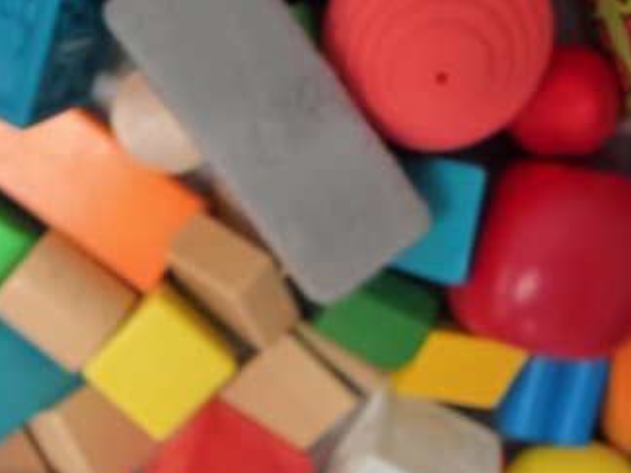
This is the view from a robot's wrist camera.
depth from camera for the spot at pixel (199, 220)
The z-distance from the camera to the spot at pixel (199, 220) is 38.9 cm.
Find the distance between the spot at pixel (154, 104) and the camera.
The spot at pixel (154, 104) has a depth from the camera of 36.0 cm.
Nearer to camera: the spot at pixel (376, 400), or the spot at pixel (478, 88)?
Depth-wise, of the spot at pixel (376, 400) and the spot at pixel (478, 88), the nearer is the spot at pixel (478, 88).
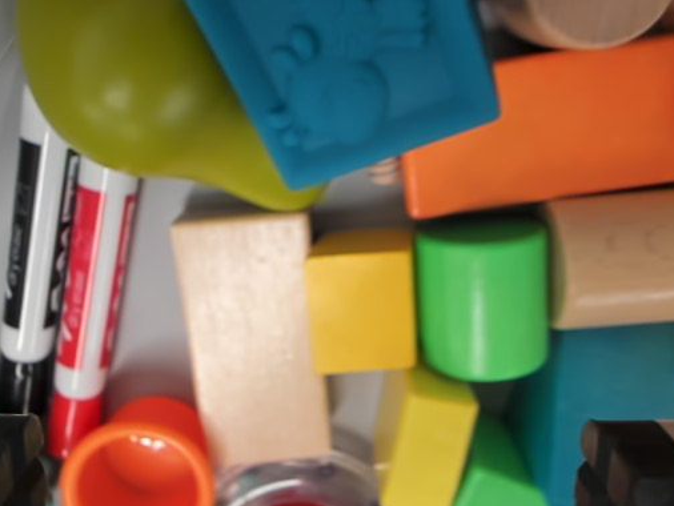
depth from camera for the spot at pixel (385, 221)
The z-distance from the camera to the spot at pixel (385, 221) is 23.6 cm.
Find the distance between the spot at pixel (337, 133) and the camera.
The spot at pixel (337, 133) has a depth from the camera of 15.9 cm.
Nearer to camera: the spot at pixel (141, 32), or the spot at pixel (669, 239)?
Depth-wise, of the spot at pixel (141, 32) and the spot at pixel (669, 239), the nearer is the spot at pixel (141, 32).
